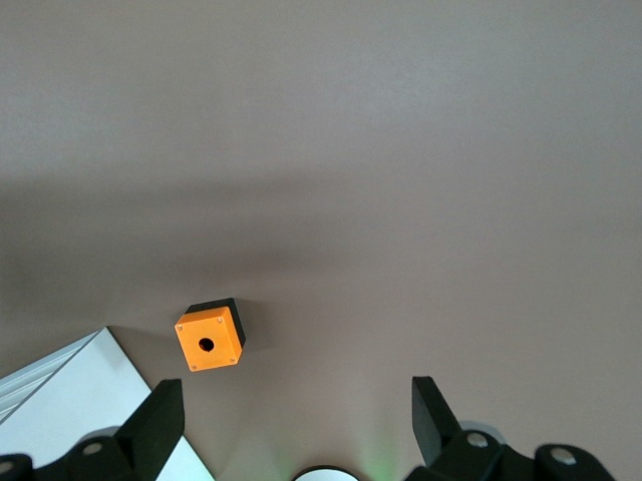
Edge to edge, how wide is the orange box at (211,333)? Answer in cm.
9.0

Please tell me the depth of the orange box at (211,333) as seen from the camera. Answer in cm.
53.9

